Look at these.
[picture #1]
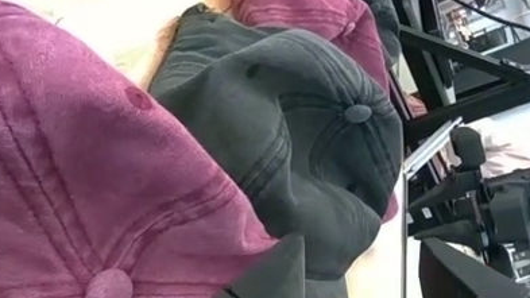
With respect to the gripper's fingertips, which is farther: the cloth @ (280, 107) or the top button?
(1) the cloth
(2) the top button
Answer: 1
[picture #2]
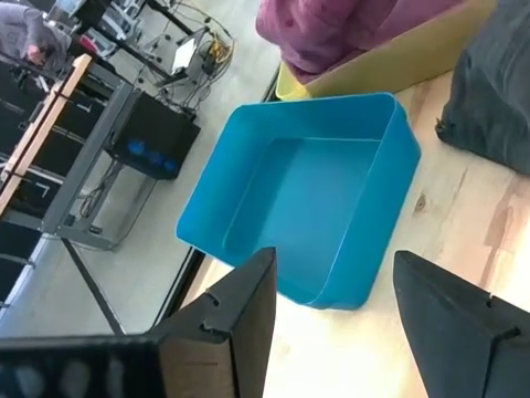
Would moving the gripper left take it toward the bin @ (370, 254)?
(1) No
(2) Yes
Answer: 1
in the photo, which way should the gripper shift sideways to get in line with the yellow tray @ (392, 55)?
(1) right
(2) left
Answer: 1
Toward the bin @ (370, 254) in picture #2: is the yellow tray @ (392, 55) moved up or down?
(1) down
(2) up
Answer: 1
